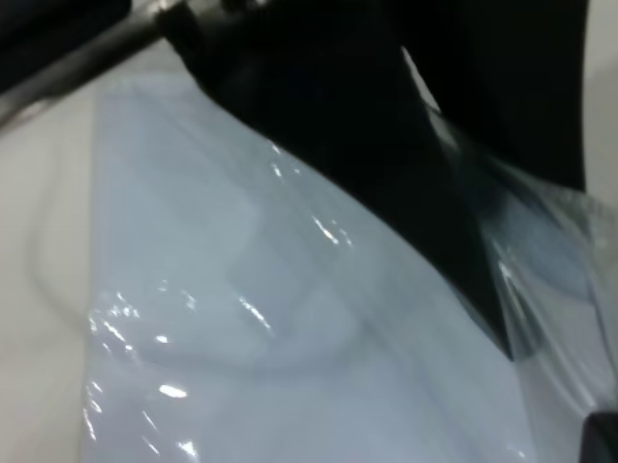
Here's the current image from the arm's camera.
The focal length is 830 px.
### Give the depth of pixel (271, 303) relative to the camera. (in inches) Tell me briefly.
Along the camera's viewing axis, pixel (271, 303) is 11.0 in out.

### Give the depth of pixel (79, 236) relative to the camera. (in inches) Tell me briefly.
Along the camera's viewing axis, pixel (79, 236) is 12.1 in out.

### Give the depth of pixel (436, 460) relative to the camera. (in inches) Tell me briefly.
Along the camera's viewing axis, pixel (436, 460) is 9.9 in out.

